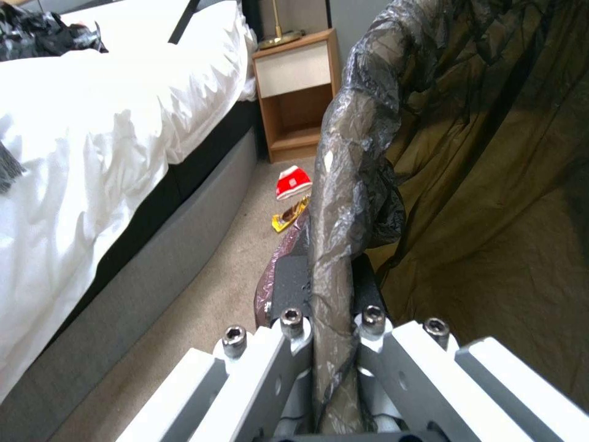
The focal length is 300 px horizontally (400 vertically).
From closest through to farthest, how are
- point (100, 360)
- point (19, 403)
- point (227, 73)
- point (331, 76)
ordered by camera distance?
point (19, 403) < point (100, 360) < point (227, 73) < point (331, 76)

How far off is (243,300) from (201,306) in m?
0.111

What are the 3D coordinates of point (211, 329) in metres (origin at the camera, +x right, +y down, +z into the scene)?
(-0.198, 0.190, 0.725)

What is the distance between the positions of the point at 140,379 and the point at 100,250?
0.235 metres

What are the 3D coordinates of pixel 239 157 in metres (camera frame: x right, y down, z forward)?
(-0.208, -0.198, 1.164)

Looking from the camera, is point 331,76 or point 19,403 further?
point 331,76

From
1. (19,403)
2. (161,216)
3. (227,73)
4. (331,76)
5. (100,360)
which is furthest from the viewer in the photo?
(331,76)

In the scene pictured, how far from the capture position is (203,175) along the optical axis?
0.981 m

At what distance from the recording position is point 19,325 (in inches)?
19.31

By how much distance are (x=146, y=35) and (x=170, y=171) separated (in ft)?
1.540

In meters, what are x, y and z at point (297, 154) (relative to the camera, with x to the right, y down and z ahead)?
(0.024, -0.254, 1.425)

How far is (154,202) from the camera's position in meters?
0.791

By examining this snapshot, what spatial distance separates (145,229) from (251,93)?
0.701m

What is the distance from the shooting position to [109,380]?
26.74 inches

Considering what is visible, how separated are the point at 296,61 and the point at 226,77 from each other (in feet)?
1.256

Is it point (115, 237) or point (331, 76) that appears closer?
point (115, 237)

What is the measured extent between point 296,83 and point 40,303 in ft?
3.581

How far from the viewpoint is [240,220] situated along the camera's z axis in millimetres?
1071

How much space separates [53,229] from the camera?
49.3 centimetres

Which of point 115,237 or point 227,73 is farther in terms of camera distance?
point 227,73

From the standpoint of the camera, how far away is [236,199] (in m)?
1.128

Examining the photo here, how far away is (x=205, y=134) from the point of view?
963 millimetres

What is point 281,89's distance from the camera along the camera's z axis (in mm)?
1341
